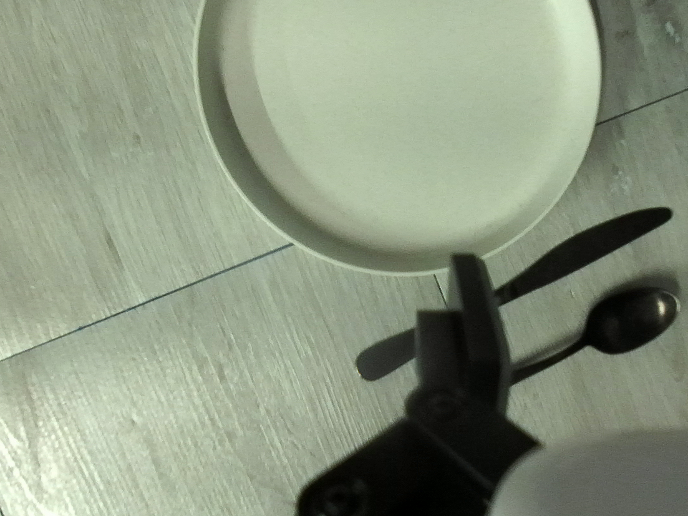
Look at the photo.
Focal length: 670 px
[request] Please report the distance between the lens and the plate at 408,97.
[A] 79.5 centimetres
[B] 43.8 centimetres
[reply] B
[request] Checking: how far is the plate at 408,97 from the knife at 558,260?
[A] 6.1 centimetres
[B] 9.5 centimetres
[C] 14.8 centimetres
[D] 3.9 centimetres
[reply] C
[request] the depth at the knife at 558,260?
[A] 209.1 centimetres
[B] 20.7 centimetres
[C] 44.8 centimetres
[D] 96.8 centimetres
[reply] C
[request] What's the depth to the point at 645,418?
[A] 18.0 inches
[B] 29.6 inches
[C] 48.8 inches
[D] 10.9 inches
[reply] A
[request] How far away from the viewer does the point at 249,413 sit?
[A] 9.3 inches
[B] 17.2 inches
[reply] B
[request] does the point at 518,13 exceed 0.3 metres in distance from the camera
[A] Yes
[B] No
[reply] A
